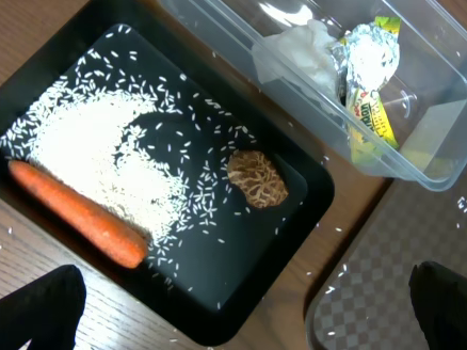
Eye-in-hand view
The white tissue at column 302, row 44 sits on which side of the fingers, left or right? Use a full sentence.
To center on the white tissue at column 302, row 44, the arm must translate right.
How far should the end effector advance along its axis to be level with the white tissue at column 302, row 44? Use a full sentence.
Measured along the approach axis, the fingertips are short of the white tissue at column 302, row 44 by 0.285 m.
